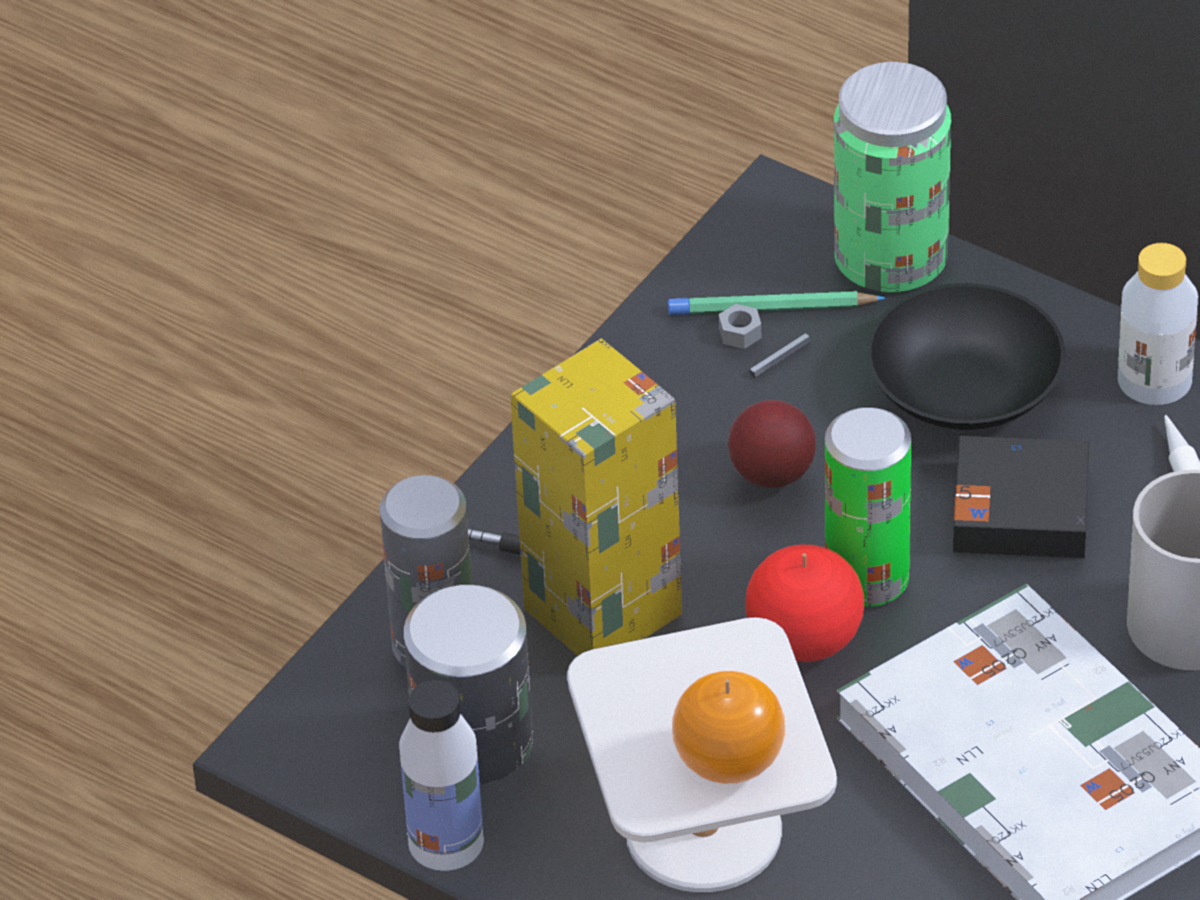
Input: depth of the ball at x=772, y=444
A: 0.74 m
B: 0.35 m
C: 1.56 m
D: 3.30 m
Output: D
Input: Checking: how far is the bottle at x=1158, y=328 from my camera right now?
A: 2.08 m
B: 1.30 m
C: 3.33 m
D: 5.34 m
Output: C
Input: At what distance from the camera does the can at x=422, y=546 appear?
A: 1.60 m
B: 0.82 m
C: 3.15 m
D: 6.18 m
Output: C
Input: At what distance from the camera does the spot at x=654, y=788 appear?
A: 1.45 m
B: 3.04 m
Output: B
Input: How far is the box at x=597, y=500 from me, looking through this camera?
A: 3.13 m
B: 2.20 m
Output: A
Input: Compare the spot at x=562, y=495 with the spot at x=453, y=464: which one is closer to the camera?
A: the spot at x=453, y=464
B: the spot at x=562, y=495
Output: B
